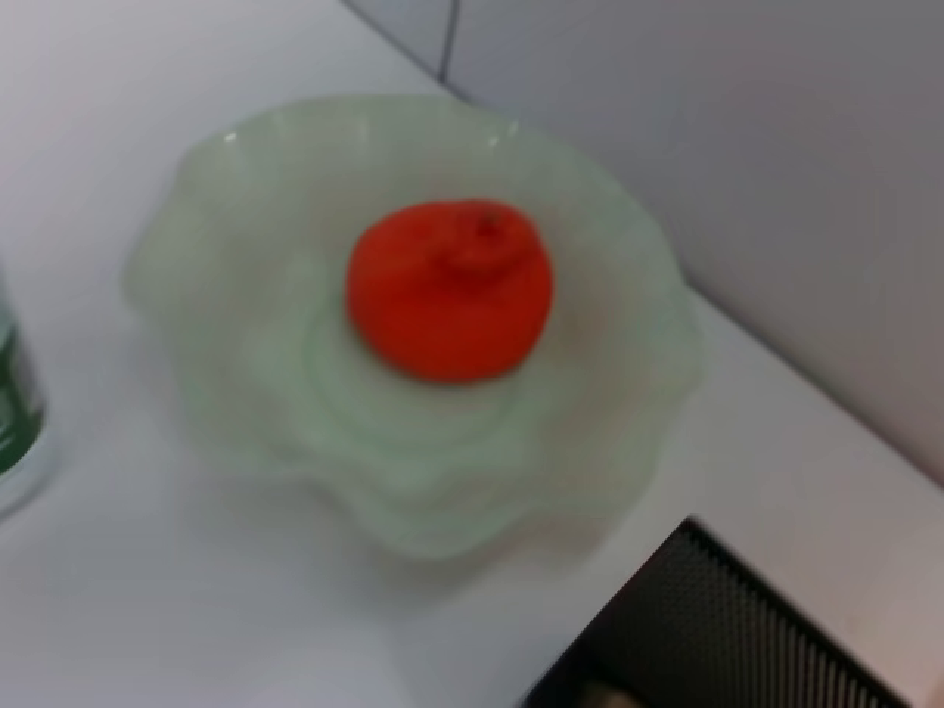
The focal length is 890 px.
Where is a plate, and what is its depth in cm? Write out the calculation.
Location: (193, 193)
Opposite edges: (169, 190), (665, 443)
Span in the image = √((665 − 169)² + (443 − 190)²) = 557 px
True span ≈ 22.0 cm
Depth = focal length × true span ÷ span in the image = 890 × 22.0 ÷ 557 = 35.2 cm
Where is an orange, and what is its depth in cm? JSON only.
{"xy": [450, 289], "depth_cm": 34.7}
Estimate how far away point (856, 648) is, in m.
0.351
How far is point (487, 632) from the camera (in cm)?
32.4
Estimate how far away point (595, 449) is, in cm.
36.9
